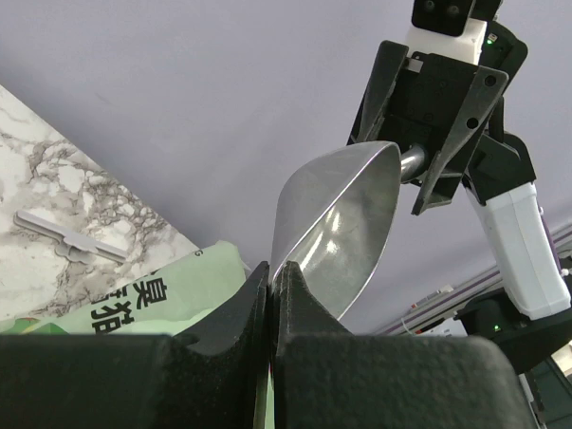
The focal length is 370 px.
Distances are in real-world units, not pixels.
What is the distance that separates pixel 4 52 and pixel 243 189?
0.429 metres

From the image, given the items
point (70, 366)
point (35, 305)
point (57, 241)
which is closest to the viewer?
point (70, 366)

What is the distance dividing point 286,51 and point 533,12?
0.376 m

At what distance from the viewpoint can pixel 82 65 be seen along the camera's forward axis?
59.8 cm

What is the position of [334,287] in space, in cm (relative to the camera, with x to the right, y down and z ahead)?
(2.4, 3.6, 18.4)

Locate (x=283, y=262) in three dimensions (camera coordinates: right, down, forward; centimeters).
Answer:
(-0.1, 1.7, 13.2)

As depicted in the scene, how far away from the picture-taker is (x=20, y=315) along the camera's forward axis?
396mm

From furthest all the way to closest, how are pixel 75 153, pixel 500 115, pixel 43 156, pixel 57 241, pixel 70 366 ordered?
1. pixel 75 153
2. pixel 43 156
3. pixel 57 241
4. pixel 500 115
5. pixel 70 366

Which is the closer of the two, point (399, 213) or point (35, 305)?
point (35, 305)

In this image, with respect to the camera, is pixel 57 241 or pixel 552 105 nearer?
pixel 57 241

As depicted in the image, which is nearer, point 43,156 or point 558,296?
point 558,296

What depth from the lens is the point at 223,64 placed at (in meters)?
0.599

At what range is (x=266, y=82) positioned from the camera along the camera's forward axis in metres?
0.613

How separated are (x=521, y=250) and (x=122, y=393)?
0.463 metres

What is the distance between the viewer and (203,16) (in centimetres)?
56.4

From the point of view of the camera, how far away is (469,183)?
1.272ft

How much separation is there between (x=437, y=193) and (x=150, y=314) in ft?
0.779

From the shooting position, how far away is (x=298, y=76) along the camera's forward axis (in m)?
0.609

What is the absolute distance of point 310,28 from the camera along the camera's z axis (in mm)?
572

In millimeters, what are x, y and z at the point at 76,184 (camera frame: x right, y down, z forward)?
(-318, -45, 569)

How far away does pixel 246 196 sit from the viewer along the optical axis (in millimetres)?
725

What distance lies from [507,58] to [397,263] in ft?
1.782

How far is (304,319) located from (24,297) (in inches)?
17.42
